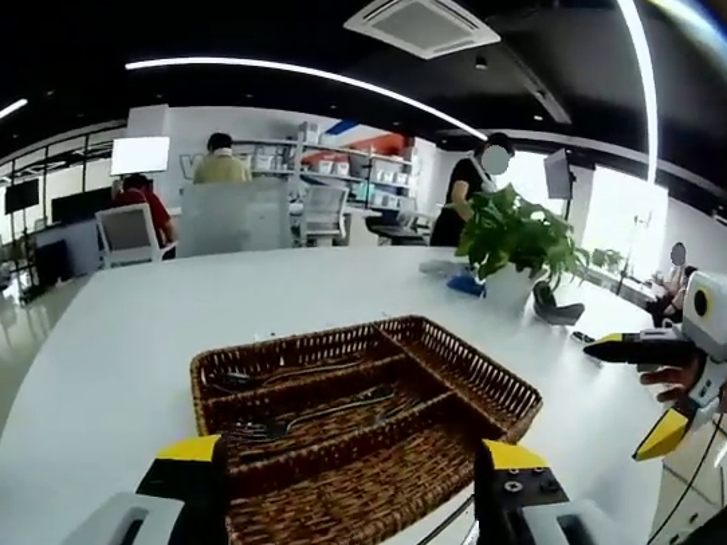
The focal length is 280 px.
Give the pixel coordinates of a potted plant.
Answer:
(514, 239)

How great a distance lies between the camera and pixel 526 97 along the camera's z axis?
2.868m

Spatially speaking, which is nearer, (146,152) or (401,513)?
(401,513)

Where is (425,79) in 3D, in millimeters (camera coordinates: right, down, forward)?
(845, -2628, 3121)

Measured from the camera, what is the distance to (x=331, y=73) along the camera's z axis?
310.1 cm

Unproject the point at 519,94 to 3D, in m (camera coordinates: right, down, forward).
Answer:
(2.109, -2.487, 2.864)

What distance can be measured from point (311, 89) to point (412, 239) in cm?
327.1

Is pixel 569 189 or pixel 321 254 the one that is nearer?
pixel 321 254

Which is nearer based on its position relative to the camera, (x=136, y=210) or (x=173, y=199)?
(x=136, y=210)

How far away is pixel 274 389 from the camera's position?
0.821ft

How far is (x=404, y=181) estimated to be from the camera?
521.7 cm

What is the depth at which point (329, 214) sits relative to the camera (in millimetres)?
2730

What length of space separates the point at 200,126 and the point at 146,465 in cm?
501.3

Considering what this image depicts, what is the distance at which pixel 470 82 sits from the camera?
115.75 inches

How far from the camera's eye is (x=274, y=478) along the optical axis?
0.569 feet

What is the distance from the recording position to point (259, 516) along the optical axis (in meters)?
0.149

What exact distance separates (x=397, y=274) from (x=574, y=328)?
0.558 metres

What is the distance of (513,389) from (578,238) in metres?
4.677
